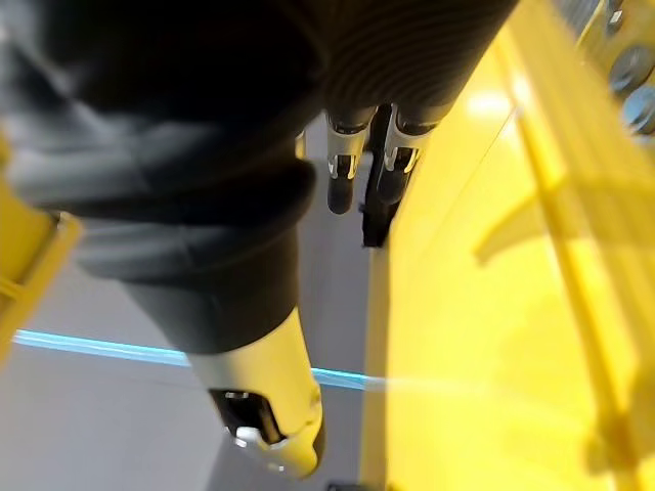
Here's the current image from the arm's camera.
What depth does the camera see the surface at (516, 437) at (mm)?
155 millimeters

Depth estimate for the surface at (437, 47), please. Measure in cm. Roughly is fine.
7 centimeters

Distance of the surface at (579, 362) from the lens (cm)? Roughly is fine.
13 centimeters

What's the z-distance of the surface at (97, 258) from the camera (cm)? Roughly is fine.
6 centimeters

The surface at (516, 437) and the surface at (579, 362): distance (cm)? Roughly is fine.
5 centimeters

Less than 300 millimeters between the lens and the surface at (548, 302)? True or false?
true

